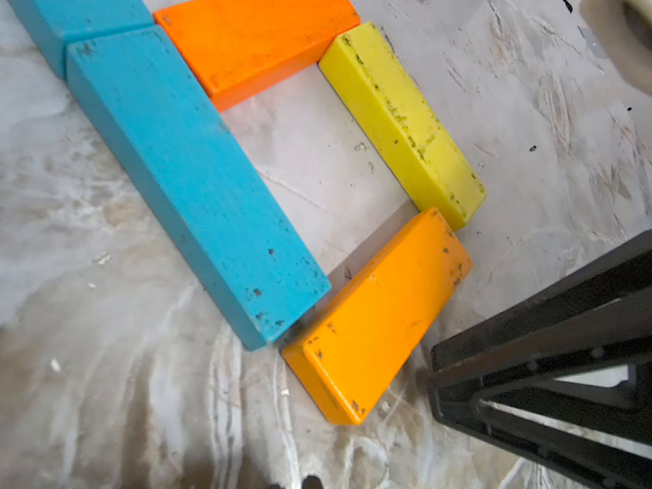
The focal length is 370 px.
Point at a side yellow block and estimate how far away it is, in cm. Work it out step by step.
Location: (401, 120)
Edge pixels: (340, 35), (467, 223)
Apparent size = √((467 - 340)² + (223 - 35)²) = 227 px
Physical size ≈ 8.8 cm
Distance = focal length · physical size / apparent size = 370 · 8.8 / 227 = 14.3 cm
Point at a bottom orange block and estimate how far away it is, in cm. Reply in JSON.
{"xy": [377, 315], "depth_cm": 12.0}
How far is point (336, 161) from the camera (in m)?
0.15
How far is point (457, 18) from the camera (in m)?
0.23
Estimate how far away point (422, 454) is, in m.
0.13
